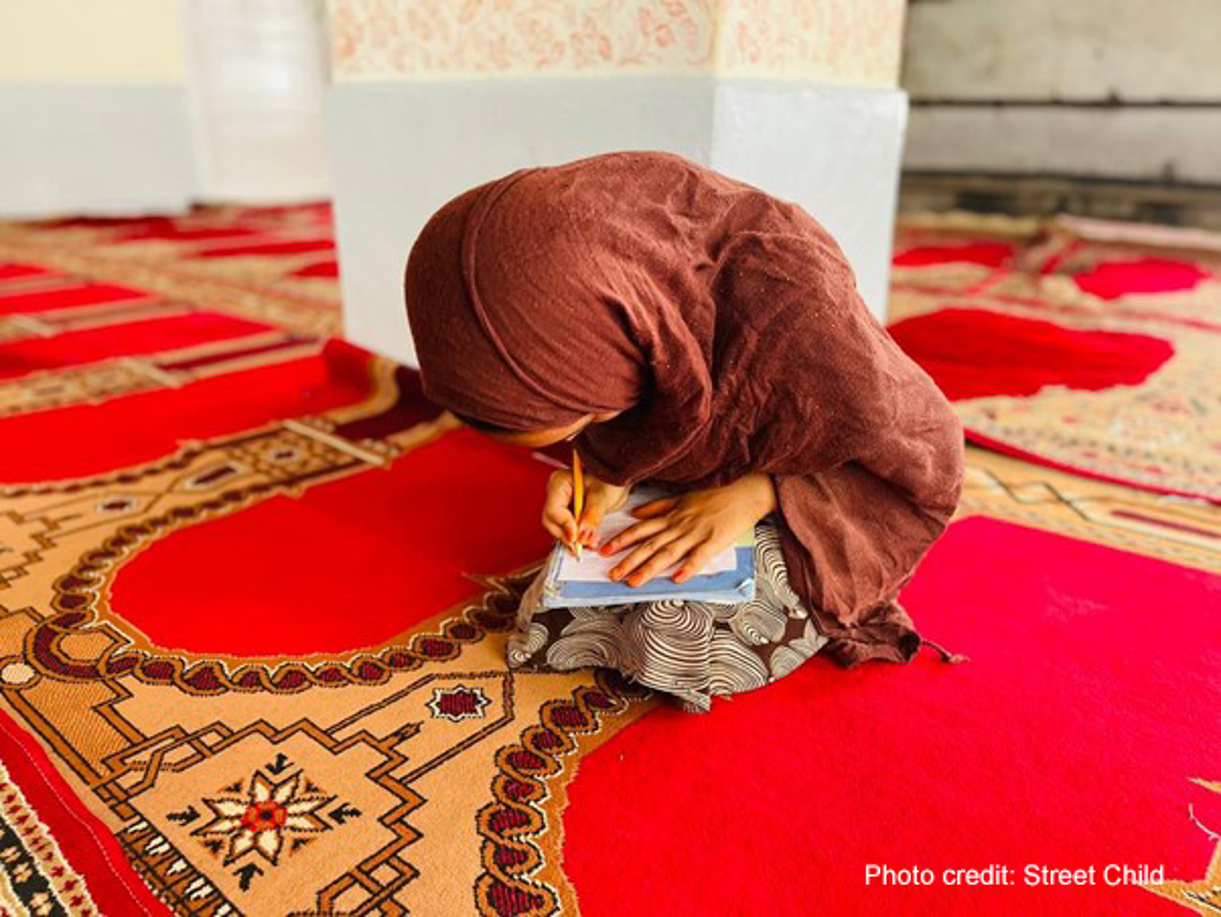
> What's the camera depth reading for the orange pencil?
1.48 meters
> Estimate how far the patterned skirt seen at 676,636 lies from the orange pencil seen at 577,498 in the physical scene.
0.19 meters
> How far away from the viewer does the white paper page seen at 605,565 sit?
1.44 meters
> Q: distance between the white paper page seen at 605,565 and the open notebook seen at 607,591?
0.05 meters
